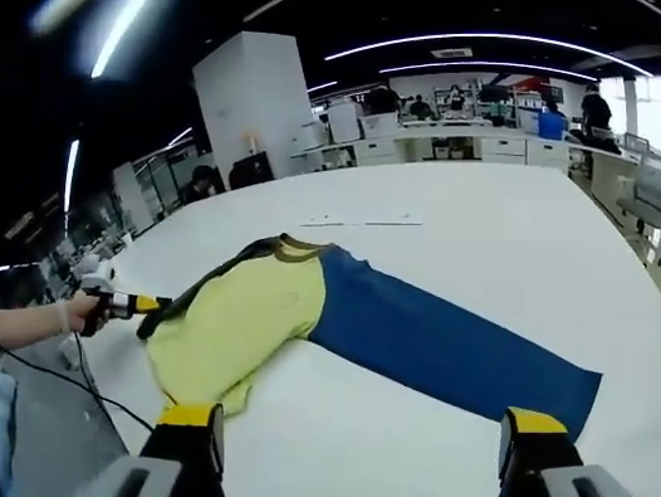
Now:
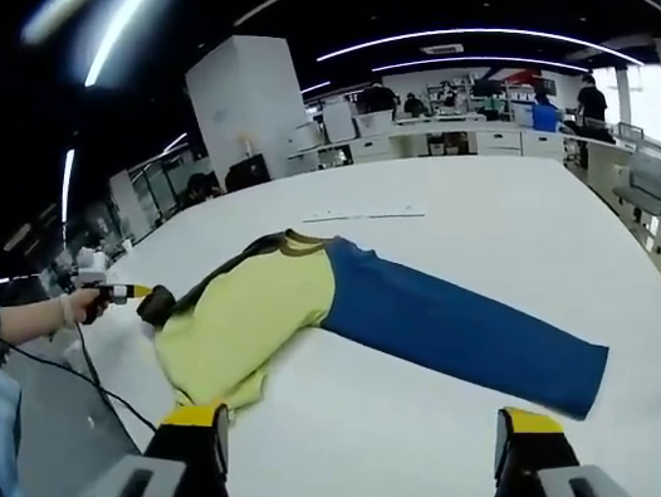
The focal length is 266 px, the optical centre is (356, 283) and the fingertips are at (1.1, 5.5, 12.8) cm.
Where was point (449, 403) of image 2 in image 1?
[433, 424]
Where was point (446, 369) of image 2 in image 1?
[431, 390]
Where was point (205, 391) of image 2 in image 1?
[192, 399]
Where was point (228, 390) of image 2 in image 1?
[215, 400]
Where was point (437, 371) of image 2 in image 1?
[422, 393]
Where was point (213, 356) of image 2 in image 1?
[201, 363]
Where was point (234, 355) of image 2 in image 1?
[222, 363]
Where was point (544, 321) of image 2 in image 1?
[537, 344]
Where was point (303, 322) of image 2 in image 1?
[291, 333]
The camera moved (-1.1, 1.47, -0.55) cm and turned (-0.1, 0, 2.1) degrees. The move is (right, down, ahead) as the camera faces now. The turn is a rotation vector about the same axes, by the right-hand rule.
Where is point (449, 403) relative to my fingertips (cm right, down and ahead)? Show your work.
Match in image 1: (433, 424)
Lens distortion: too large to triangulate
Depth by eye ≈ 19.2 cm
Right of the camera ≈ 7.5 cm
Down from the camera ≈ 9.7 cm
Offset = (right, down, depth) - fingertips = (7.5, 9.7, 19.2) - (1.1, 5.5, 12.8) = (6.4, 4.2, 6.4) cm
Between the fingers? no
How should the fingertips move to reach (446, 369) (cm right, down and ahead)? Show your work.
Match in image 1: (431, 390)
Lens distortion: too large to triangulate
Depth by eye ≈ 21.9 cm
Right of the camera ≈ 8.0 cm
Down from the camera ≈ 7.6 cm
Offset = (right, down, depth) - fingertips = (8.0, 7.6, 21.9) - (1.1, 5.5, 12.8) = (6.9, 2.1, 9.1) cm
Between the fingers? no
